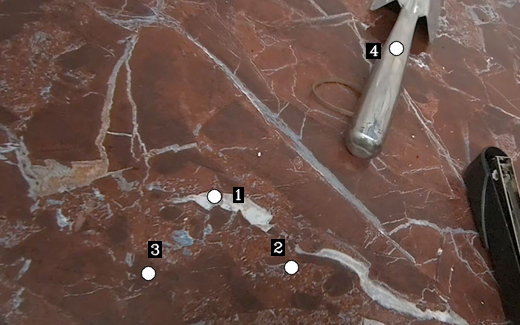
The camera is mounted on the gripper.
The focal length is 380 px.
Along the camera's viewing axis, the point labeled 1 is 9.1 inches out.
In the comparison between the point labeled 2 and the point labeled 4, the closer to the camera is the point labeled 2.
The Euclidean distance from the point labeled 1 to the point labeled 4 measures 6.5 inches.
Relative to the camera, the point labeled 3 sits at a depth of 8.2 inches.
